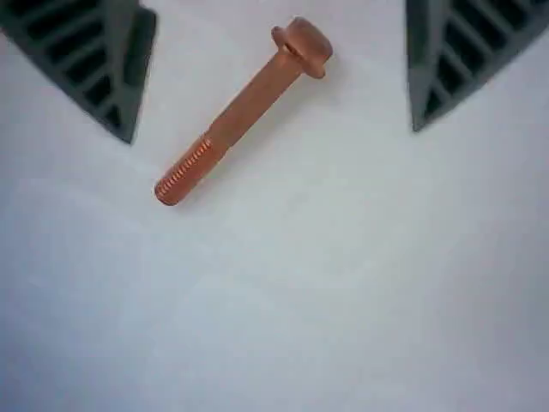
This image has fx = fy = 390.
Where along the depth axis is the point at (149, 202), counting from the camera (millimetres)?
250 millimetres
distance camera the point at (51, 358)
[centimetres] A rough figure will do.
23 centimetres
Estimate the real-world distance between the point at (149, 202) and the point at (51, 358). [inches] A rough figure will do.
4 inches
